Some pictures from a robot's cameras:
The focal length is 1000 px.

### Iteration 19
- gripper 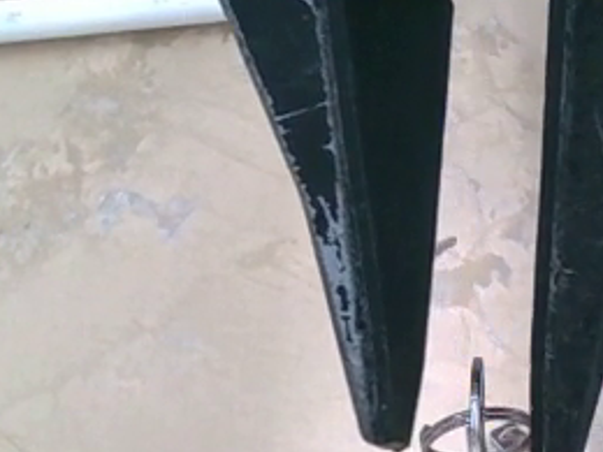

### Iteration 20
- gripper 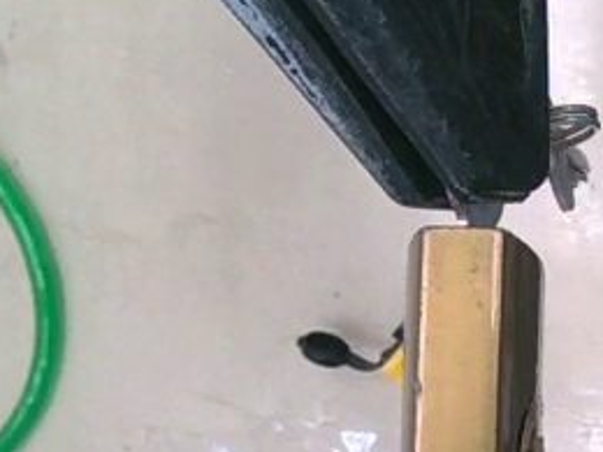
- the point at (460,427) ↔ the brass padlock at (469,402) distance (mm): 3
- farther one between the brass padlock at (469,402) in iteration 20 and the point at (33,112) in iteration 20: point at (33,112) in iteration 20
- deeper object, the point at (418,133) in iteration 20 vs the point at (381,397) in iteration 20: point at (381,397) in iteration 20
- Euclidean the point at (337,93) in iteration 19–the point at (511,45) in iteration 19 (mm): 539
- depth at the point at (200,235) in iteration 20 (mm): 520
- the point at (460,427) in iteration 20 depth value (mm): 95
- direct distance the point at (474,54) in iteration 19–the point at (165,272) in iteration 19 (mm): 231
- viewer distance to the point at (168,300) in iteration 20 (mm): 527
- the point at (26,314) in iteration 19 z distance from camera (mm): 593
